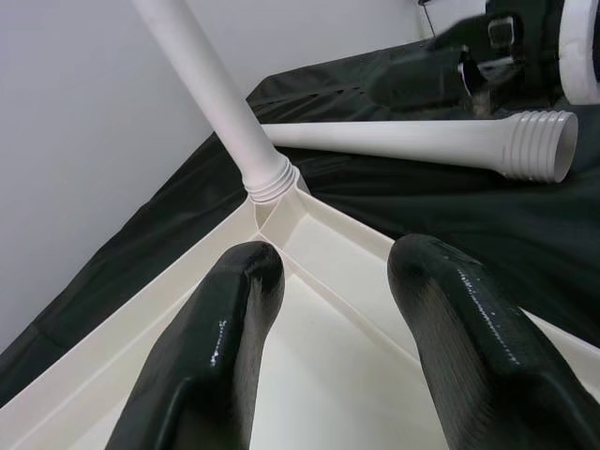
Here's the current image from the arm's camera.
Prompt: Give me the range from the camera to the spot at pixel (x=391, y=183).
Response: 31.7 cm

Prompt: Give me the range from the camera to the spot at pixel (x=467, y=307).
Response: 6.4 cm

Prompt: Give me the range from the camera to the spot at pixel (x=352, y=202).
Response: 31.5 cm

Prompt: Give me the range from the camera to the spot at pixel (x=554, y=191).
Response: 23.5 cm

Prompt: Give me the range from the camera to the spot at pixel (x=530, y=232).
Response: 22.4 cm

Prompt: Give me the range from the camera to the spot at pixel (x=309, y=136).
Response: 39.3 cm

